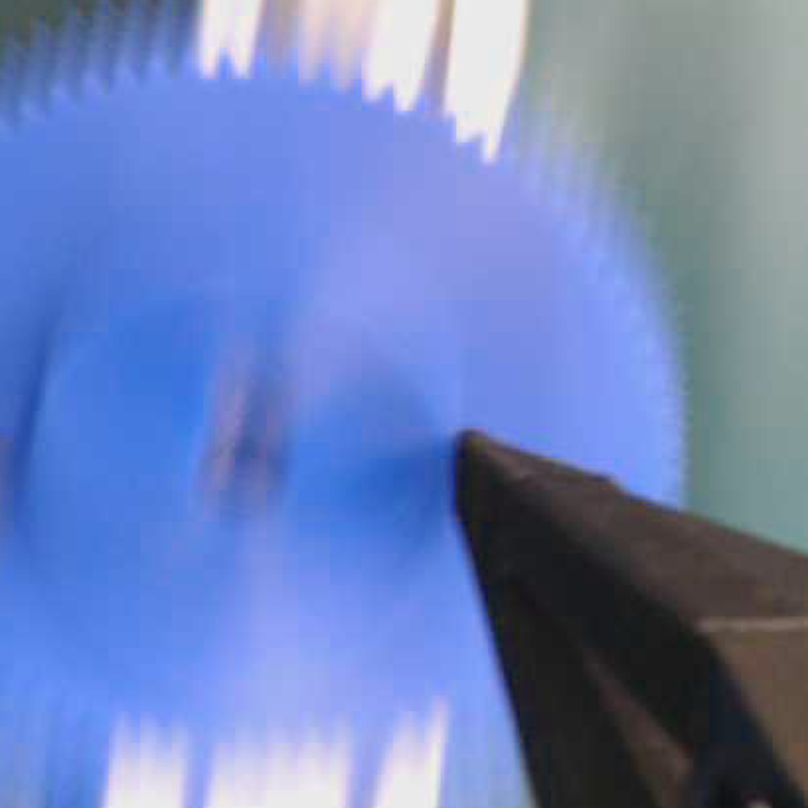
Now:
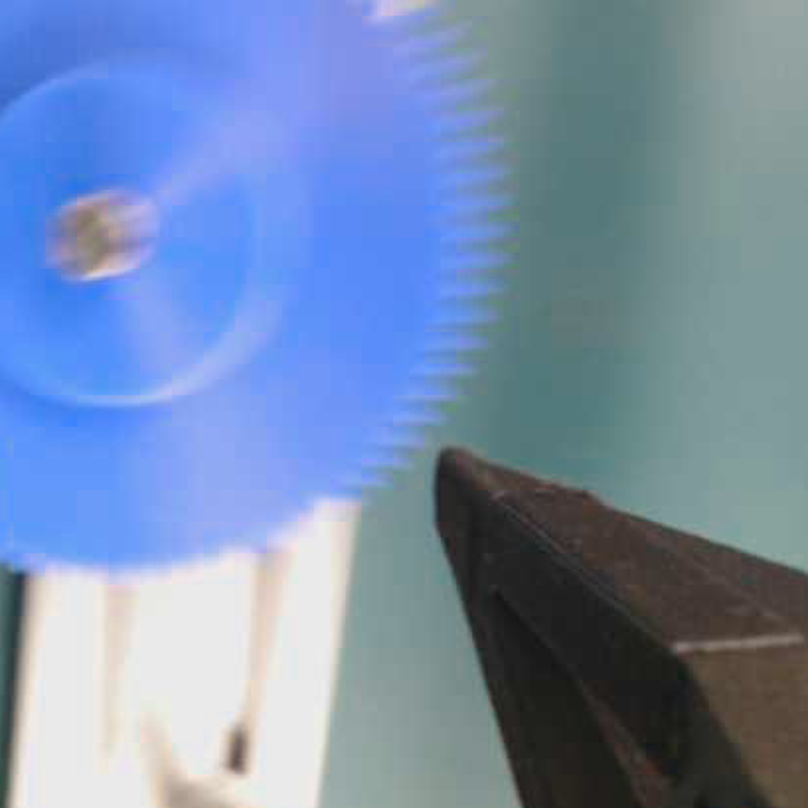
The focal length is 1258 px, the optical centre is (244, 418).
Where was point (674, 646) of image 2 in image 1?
on the gripper
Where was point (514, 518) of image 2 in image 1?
on the gripper
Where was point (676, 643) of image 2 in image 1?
on the gripper
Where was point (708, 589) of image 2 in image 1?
on the gripper
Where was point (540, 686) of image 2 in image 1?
on the gripper
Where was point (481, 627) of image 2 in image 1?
on the gripper
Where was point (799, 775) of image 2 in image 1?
on the gripper
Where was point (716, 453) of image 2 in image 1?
out of view
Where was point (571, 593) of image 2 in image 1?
on the gripper
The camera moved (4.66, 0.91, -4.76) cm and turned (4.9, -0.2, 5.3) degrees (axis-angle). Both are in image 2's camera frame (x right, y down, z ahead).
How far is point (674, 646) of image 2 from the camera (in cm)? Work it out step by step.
In image 1: it moves with the camera, so can't triangulate
Estimated depth ≈ 9.6 cm
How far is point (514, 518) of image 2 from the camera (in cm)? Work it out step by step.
In image 1: it moves with the camera, so can't triangulate
Estimated depth ≈ 12.8 cm
